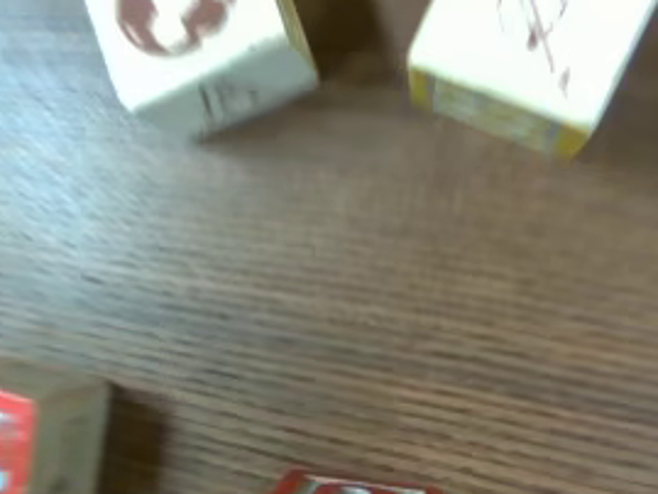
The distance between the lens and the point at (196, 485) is 15.7 cm.
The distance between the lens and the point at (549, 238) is 14.8 cm.
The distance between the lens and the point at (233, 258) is 15.8 cm.
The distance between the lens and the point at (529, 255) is 14.9 cm.
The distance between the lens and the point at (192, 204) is 16.0 cm.
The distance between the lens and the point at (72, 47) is 16.6 cm.
